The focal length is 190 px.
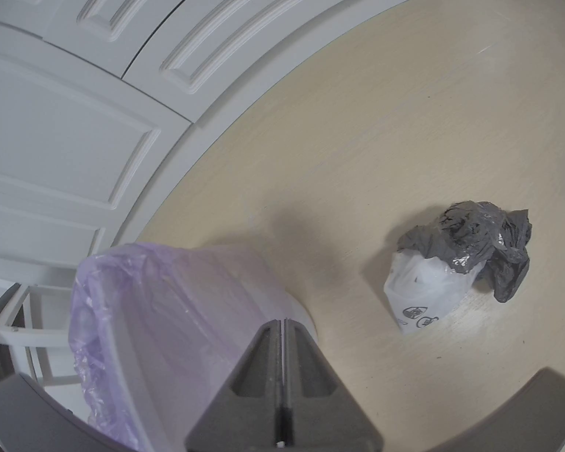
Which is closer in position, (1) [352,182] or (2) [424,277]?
(2) [424,277]

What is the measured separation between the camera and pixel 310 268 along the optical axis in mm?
276

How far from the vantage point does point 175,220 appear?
1.582ft

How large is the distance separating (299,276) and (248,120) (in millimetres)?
359

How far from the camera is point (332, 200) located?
275 mm

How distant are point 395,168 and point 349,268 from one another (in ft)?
0.50

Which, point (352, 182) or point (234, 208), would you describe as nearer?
point (352, 182)

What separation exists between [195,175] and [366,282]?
46.8 cm

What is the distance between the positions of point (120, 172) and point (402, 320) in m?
0.62

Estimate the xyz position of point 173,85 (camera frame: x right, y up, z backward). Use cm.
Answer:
(-20.9, 27.0, -28.3)

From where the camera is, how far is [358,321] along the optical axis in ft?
0.75

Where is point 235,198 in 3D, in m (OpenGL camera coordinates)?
(-0.095, 0.056, -0.378)

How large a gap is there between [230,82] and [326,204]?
1.047ft

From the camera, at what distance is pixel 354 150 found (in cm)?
26.9

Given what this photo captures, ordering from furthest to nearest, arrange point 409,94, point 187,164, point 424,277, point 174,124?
point 187,164 > point 174,124 > point 409,94 > point 424,277

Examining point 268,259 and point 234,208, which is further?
point 234,208

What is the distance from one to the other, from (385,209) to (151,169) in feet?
1.72

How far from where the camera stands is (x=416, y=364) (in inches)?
6.92

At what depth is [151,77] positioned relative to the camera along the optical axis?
0.812ft

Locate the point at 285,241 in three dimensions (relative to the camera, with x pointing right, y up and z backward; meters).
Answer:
(0.004, -0.025, -0.306)

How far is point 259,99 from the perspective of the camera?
0.40m

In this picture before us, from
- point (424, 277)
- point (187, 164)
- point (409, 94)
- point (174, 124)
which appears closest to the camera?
point (424, 277)

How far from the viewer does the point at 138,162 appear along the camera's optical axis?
382 mm
